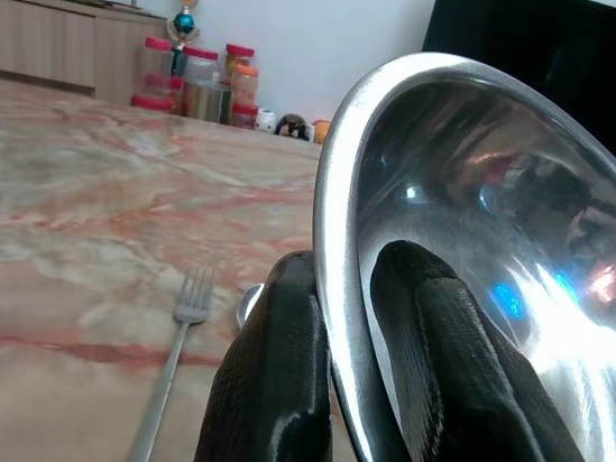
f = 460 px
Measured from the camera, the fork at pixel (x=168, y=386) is 25.7cm away.
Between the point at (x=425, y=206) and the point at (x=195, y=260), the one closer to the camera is the point at (x=425, y=206).
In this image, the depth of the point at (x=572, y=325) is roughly 17.3cm.
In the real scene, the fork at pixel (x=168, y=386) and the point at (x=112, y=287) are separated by 10.8cm, point to point.
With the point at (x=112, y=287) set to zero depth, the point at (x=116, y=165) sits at 24.8cm.
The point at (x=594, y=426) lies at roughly 15.7cm from the camera.
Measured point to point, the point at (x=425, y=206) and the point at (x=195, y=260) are 27.5cm apart.
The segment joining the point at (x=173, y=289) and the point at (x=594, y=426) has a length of 27.6cm.
